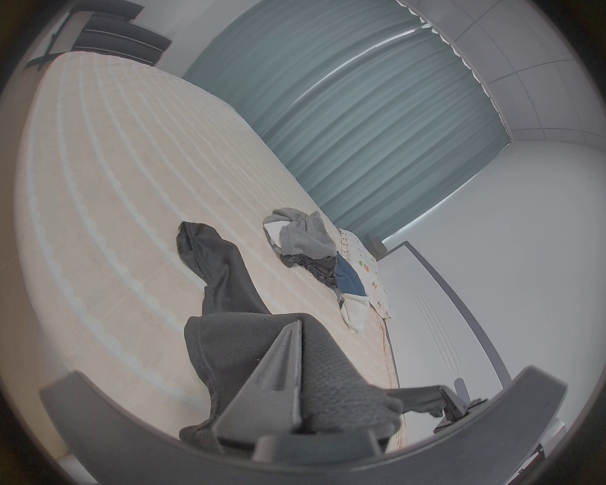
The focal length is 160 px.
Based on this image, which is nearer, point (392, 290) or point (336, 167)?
point (392, 290)

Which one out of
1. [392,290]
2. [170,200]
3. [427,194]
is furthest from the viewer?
[427,194]

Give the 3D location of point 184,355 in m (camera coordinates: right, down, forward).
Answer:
(-0.150, 0.144, 0.156)

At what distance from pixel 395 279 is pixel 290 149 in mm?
1490

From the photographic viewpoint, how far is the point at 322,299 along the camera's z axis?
516 millimetres

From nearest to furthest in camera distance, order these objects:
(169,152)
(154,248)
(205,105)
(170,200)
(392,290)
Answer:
(154,248)
(170,200)
(169,152)
(205,105)
(392,290)

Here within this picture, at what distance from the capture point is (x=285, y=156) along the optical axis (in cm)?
153.2

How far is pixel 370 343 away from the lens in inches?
23.67

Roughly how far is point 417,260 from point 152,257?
1365 millimetres

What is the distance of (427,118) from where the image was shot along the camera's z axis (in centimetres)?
110.8

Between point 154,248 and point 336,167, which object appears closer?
point 154,248

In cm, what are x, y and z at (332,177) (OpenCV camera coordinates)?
(29.2, -64.1, 153.6)

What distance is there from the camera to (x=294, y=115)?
1.355 m

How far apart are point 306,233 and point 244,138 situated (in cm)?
79.6

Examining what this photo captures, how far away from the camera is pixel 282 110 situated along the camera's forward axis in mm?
1351

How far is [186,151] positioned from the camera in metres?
0.367

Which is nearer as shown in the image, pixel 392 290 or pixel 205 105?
pixel 205 105

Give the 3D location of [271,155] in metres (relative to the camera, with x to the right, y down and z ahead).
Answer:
(-0.233, -0.655, 1.143)

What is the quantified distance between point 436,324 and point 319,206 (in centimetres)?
140.0

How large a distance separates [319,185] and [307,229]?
4.030ft

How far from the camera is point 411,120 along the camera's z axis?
1.158 metres

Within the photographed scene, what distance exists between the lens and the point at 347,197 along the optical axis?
5.206 ft

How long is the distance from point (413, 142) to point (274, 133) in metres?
1.385
